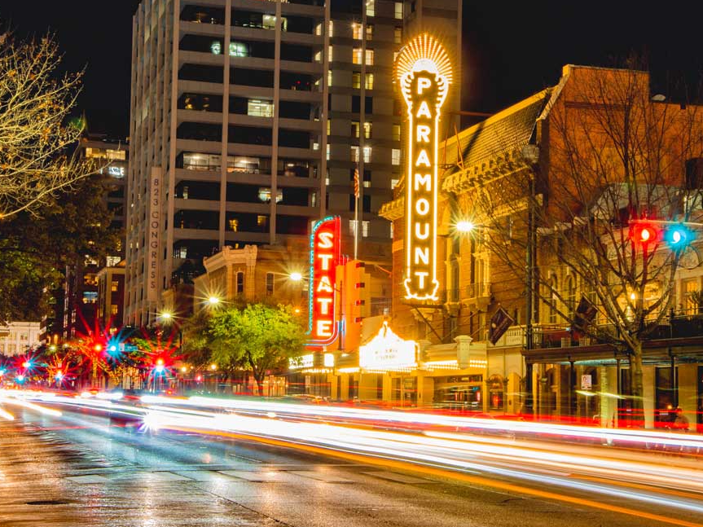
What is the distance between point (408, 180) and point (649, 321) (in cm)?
1665

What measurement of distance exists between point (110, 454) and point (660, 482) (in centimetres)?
1305

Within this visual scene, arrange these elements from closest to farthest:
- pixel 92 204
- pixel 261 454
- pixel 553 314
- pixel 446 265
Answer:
pixel 261 454, pixel 92 204, pixel 553 314, pixel 446 265

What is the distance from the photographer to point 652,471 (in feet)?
63.2

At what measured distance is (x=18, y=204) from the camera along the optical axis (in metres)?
31.5

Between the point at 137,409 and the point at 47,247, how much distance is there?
14.0 meters

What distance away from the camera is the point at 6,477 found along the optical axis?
19529 millimetres

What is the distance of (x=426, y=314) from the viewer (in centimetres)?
5623

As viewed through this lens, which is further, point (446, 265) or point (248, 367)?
point (248, 367)

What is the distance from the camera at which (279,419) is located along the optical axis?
38.5 m

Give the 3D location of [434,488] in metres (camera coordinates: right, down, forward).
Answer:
(1.41, 3.81, 17.47)

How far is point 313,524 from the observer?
42.6ft

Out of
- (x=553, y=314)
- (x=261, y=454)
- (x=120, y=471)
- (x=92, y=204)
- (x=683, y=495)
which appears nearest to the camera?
(x=683, y=495)

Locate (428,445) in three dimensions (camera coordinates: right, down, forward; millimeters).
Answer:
(1998, 4711, 26617)

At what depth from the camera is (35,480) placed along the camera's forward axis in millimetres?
18926

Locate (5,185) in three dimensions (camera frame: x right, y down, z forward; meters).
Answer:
(-7.61, -1.72, 22.58)

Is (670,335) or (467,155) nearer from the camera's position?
(670,335)

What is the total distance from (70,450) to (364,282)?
4014 centimetres

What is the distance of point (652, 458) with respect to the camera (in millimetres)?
24049

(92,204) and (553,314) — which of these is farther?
(553,314)

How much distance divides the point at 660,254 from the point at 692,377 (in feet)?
15.6

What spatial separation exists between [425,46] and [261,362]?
2536 cm

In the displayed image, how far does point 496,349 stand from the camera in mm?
49001
